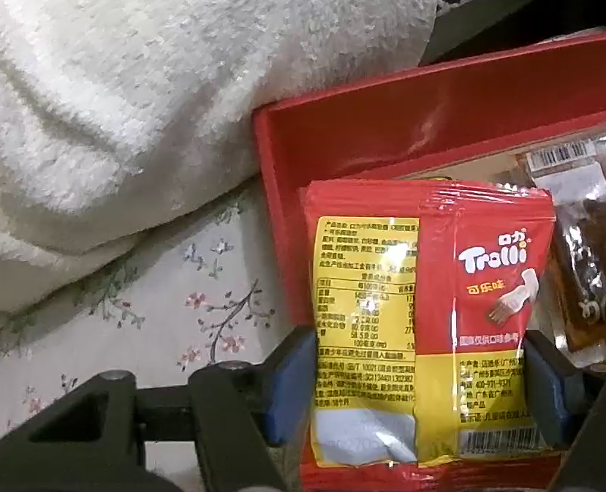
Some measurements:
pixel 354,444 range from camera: 14.2 centimetres.
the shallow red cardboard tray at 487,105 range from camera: 27.5 centimetres.
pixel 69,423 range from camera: 8.6 centimetres.
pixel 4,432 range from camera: 27.5 centimetres.
